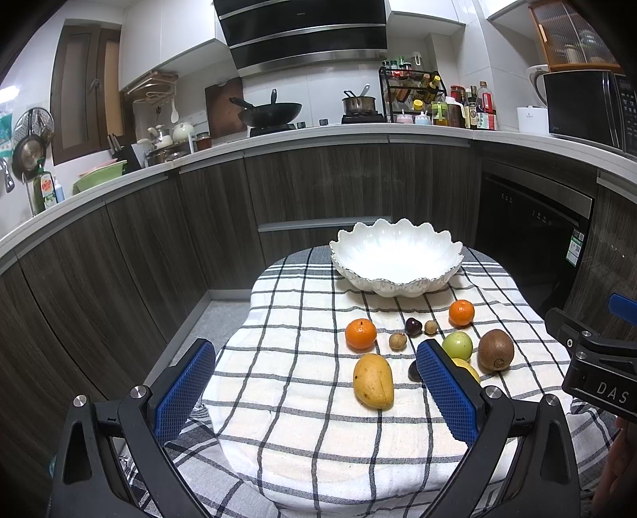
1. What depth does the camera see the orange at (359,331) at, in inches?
13.4 in
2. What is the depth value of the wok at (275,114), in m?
0.984 m
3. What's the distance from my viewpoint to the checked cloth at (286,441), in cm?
23.0 cm
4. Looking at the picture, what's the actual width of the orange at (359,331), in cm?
4.7 cm
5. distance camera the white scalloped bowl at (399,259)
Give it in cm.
56.5 cm
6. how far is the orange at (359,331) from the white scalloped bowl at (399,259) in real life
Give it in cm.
28.6 cm
